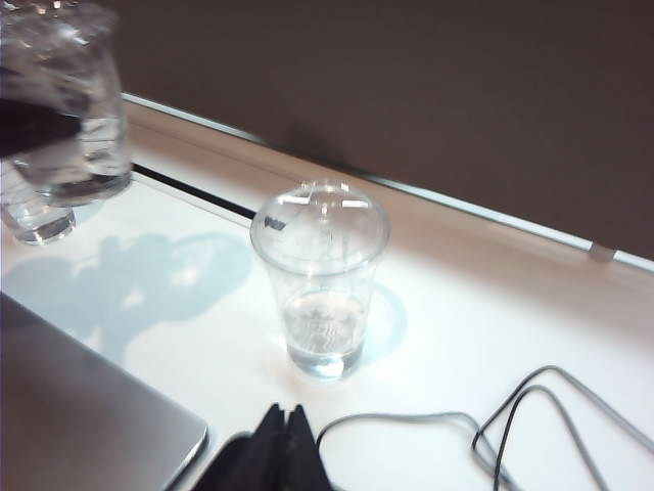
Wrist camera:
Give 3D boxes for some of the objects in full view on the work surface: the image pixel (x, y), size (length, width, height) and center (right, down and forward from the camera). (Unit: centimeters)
clear plastic cup: [321, 244]; [8.7, 7.7, 15.2]; [-0.3, 4.0, 36.0] cm

